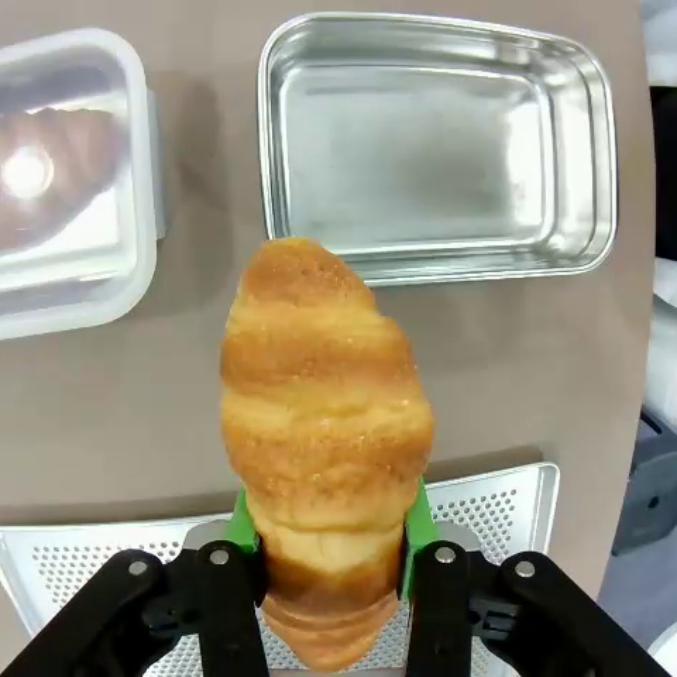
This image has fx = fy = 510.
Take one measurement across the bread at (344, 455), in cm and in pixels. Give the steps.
True size ≈ 4.6 cm
Edge pixels: (228, 453), (429, 457)
Apparent size = sqrt((429 - 228)^2 + (457 - 453)^2) = 201 px
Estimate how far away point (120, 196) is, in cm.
24.5
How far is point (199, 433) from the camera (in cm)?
29.3
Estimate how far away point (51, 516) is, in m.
0.292
